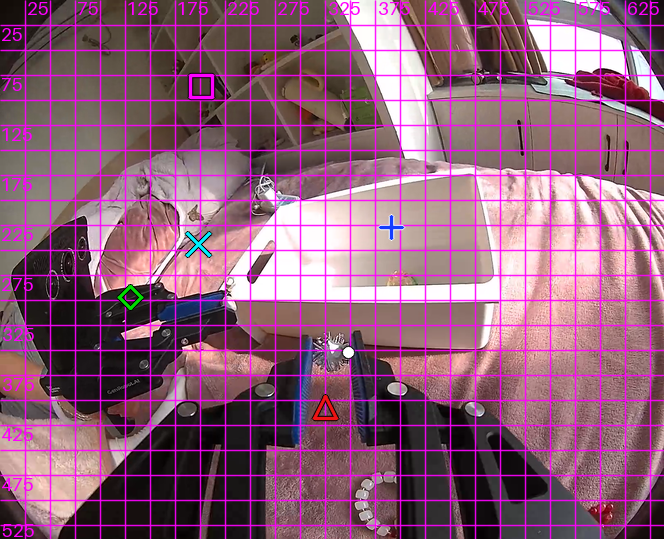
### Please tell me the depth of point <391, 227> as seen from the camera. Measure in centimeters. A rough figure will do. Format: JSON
{"answer_cm": 33}

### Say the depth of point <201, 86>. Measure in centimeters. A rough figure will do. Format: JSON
{"answer_cm": 90}

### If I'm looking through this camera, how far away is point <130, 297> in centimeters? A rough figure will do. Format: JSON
{"answer_cm": 17}

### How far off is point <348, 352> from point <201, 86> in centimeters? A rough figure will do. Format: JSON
{"answer_cm": 144}

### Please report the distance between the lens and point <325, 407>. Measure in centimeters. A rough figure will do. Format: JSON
{"answer_cm": 23}

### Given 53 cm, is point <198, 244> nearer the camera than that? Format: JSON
{"answer": false}

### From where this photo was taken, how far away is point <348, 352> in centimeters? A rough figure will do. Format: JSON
{"answer_cm": 12}

